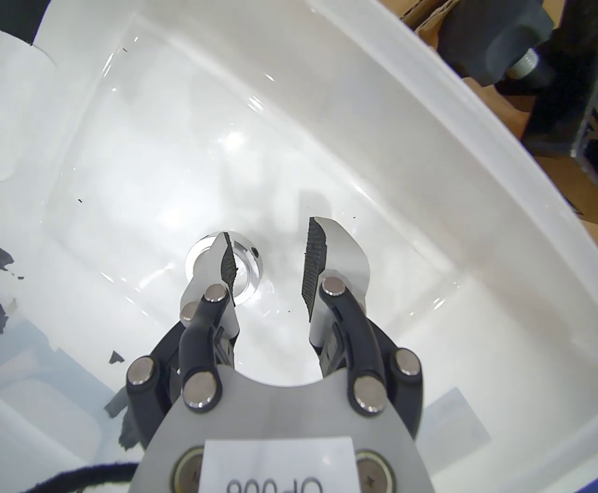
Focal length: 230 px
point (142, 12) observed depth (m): 0.119
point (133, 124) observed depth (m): 0.138
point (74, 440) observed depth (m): 0.250
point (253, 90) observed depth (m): 0.126
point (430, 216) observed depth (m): 0.137
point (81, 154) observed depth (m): 0.145
